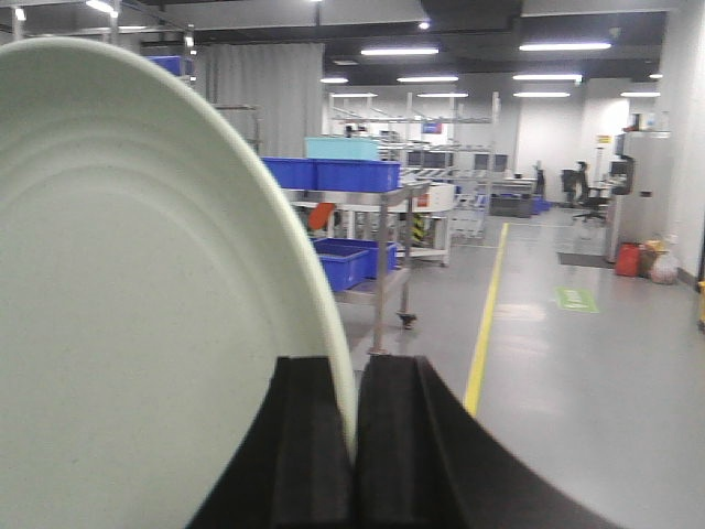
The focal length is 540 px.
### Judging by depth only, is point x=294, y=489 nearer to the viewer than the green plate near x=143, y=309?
yes

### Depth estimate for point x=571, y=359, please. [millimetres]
About 3007 millimeters.

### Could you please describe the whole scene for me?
A smooth, pale, rounded object fills much of the left side up close, next to dark gripper fingers at the bottom. Behind it is a bright indoor workspace with a shiny grey floor, a yellow floor line and metal racks holding blue bins. Chairs and other equipment can be seen farther back under rows of ceiling lights.

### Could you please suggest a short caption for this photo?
Pale round object in an industrial workspace

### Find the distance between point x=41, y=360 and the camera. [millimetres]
I'd say 173 millimeters.

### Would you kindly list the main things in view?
In view are a large pale rounded object, dark gripper fingers, metal racks with blue bins, a grey floor with a yellow line, ceiling lights and some office chairs in the background.

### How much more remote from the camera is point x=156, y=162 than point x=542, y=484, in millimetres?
Point x=156, y=162 is farther by 79 millimeters.

